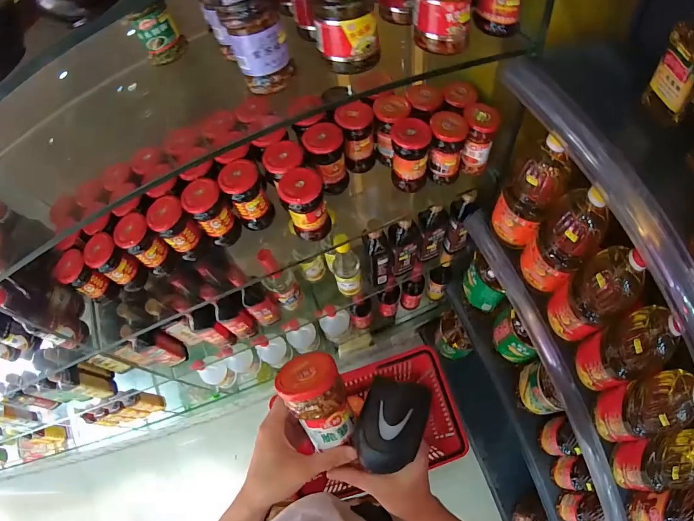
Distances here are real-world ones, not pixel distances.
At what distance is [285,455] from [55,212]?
2.125 ft

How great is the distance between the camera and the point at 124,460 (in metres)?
1.55

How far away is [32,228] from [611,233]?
40.05 inches

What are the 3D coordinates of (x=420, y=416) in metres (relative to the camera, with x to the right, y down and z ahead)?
(0.077, 0.157, 0.369)

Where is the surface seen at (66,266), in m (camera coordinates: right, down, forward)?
(-0.481, 0.005, 0.547)

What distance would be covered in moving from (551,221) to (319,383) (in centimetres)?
47.3

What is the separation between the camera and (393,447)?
1.165ft

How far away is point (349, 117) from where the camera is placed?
635mm

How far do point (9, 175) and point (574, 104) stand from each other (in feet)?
3.42

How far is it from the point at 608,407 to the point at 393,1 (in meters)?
0.72

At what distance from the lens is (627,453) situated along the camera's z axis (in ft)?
1.65

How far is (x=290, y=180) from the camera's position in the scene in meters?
0.57

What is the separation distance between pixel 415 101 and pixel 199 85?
0.43m

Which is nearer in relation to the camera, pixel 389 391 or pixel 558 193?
pixel 389 391

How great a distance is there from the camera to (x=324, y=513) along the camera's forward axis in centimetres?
50.9

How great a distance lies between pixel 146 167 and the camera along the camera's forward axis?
2.069ft

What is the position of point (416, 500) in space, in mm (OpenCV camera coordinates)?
(84, 268, 376)

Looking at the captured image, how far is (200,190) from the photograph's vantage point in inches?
23.03

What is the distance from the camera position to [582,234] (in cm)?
52.0
